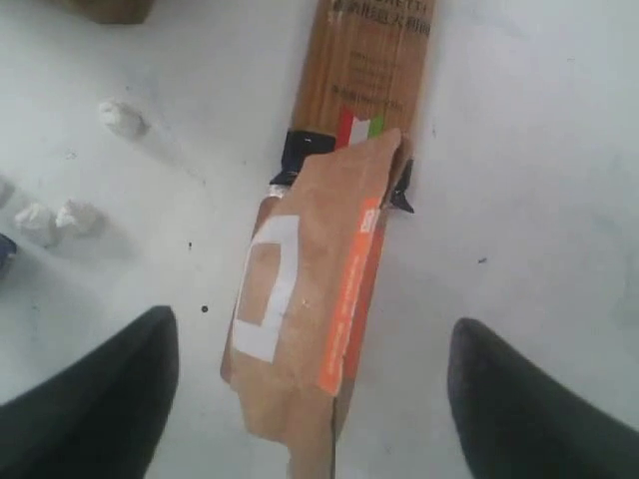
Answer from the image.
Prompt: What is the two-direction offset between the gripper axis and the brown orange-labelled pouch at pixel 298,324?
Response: Left 0.3 inches, down 1.3 inches.

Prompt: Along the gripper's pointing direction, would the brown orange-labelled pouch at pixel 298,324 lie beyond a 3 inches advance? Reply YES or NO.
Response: NO.

